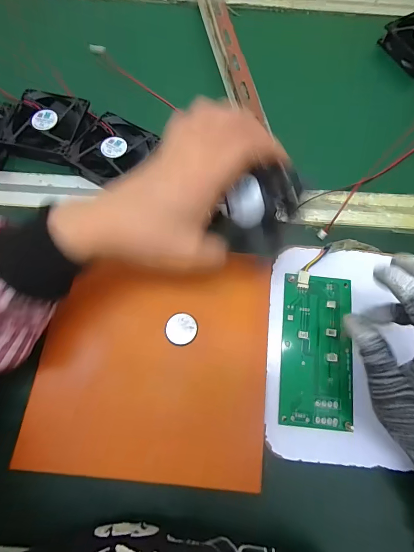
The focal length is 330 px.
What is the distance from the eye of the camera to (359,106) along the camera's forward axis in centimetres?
46.9

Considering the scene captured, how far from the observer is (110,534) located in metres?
0.244

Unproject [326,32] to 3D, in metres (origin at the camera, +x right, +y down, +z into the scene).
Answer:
(0.179, -0.363, 0.446)

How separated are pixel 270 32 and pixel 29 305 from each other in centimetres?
49.9

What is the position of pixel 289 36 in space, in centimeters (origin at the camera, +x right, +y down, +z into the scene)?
(12.7, -36.5, 46.0)

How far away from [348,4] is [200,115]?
0.432 meters

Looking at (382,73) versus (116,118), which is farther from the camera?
(382,73)

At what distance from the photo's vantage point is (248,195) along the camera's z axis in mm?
252

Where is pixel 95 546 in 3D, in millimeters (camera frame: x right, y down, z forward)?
(-72, 177, 234)

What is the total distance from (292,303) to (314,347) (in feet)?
0.145

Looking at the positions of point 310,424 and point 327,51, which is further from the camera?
point 327,51

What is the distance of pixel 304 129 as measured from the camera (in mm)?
511

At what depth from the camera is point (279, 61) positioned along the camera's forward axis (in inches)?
18.81

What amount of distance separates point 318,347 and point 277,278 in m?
0.074

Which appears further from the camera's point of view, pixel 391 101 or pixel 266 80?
pixel 266 80

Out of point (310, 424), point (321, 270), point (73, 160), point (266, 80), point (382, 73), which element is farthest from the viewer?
point (266, 80)

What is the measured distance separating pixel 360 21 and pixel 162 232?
0.465 m

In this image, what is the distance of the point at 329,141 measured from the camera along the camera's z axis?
1.649 feet

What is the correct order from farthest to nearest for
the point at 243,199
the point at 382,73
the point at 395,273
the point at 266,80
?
the point at 266,80, the point at 382,73, the point at 243,199, the point at 395,273

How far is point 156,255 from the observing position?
0.744 feet

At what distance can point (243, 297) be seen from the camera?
1.046 ft

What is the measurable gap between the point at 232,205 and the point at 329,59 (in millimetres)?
382

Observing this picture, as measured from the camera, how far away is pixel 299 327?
1.008 ft
